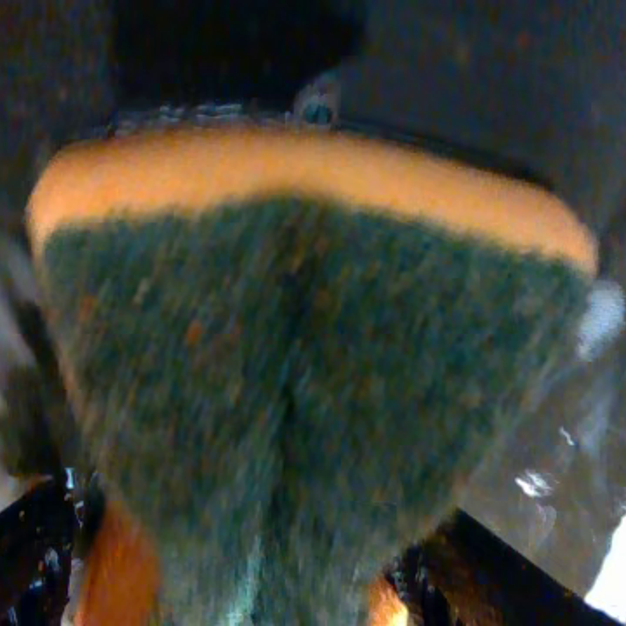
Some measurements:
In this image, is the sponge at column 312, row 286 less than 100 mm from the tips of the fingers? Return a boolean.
True
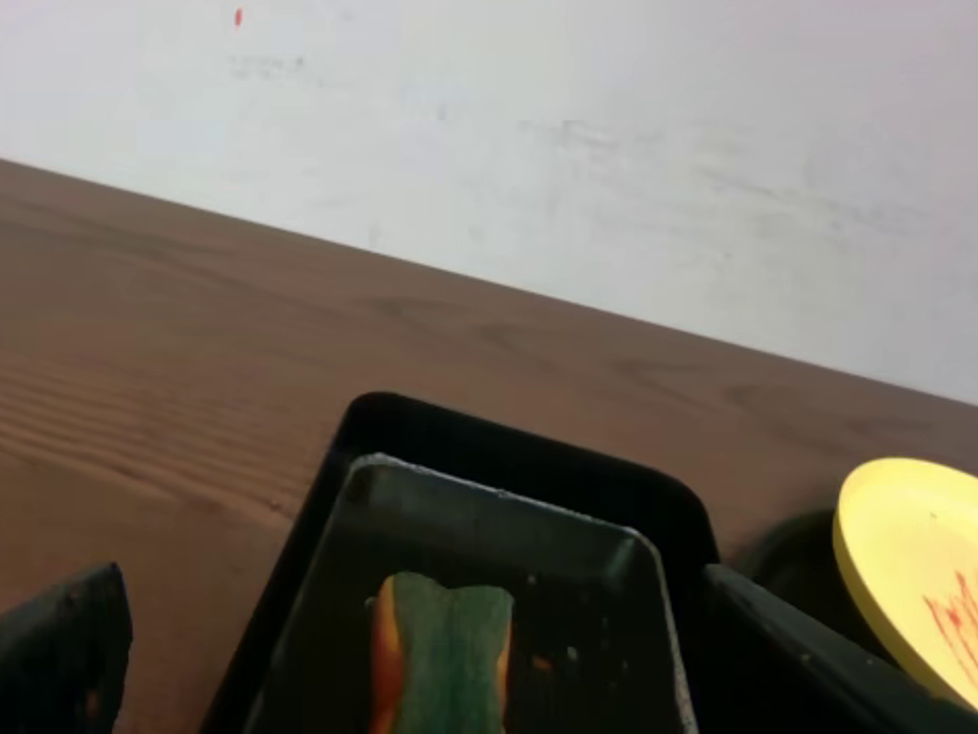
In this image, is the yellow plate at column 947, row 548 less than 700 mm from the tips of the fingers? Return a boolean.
True
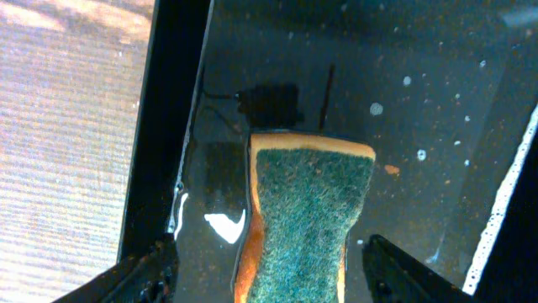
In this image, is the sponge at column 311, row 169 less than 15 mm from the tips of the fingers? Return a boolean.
False
